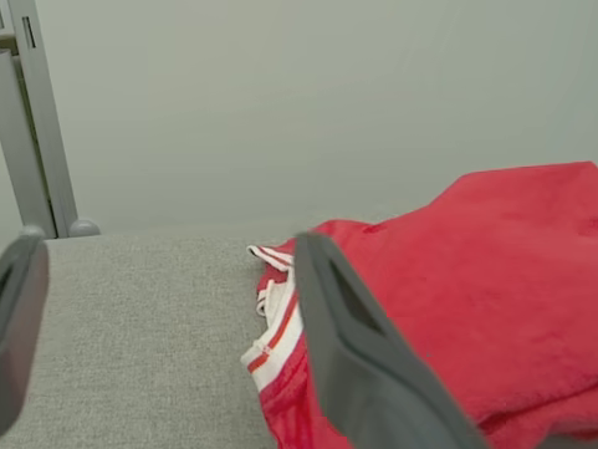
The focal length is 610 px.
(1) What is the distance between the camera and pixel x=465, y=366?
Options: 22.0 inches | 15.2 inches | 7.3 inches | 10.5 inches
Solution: 10.5 inches
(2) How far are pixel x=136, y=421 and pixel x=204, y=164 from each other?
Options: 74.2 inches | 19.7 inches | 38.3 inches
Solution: 19.7 inches
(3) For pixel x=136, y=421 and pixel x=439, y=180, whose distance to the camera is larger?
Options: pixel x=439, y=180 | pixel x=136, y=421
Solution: pixel x=439, y=180
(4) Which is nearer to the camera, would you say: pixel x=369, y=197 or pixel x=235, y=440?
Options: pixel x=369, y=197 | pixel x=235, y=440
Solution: pixel x=235, y=440
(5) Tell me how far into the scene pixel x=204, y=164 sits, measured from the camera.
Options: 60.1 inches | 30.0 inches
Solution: 30.0 inches
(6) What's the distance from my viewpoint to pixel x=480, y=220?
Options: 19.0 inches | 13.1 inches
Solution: 13.1 inches
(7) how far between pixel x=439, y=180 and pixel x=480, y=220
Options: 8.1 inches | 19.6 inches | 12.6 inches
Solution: 19.6 inches
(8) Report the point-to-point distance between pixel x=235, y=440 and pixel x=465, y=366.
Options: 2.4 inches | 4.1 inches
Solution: 4.1 inches
